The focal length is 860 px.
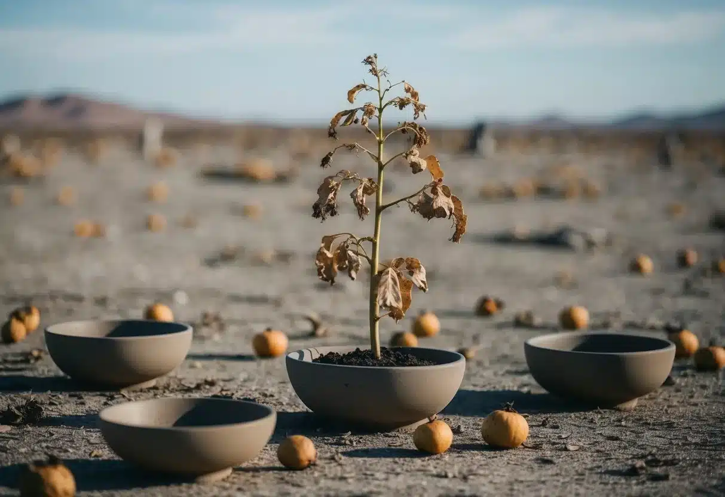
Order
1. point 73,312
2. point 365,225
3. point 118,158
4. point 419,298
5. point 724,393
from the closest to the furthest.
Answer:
1. point 724,393
2. point 73,312
3. point 419,298
4. point 365,225
5. point 118,158

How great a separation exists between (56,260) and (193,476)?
503 inches

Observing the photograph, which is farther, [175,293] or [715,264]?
[715,264]

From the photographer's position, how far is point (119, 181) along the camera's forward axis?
92.1 ft

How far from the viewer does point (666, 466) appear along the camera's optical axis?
5477mm

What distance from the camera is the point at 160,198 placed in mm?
24953

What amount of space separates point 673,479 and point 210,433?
9.13ft

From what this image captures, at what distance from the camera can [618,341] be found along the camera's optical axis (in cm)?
749

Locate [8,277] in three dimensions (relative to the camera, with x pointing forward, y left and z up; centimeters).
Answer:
(1460, 601, -49)

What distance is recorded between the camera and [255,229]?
840 inches

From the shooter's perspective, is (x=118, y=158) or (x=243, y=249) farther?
(x=118, y=158)

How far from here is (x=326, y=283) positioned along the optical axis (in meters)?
15.2

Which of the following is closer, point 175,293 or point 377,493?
point 377,493

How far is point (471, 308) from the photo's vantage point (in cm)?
1298

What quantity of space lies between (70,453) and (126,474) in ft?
2.18

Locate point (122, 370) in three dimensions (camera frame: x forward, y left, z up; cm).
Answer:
(699, 195, -99)

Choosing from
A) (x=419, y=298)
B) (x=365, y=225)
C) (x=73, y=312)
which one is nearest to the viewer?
(x=73, y=312)

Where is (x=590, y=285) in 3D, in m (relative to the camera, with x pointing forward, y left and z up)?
(15.18, -4.03, -0.66)

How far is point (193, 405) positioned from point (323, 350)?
1.43m

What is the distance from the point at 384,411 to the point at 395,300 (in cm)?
76

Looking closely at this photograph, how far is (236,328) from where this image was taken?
1102cm

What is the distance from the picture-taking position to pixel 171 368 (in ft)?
23.9

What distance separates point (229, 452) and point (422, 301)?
8.91 metres
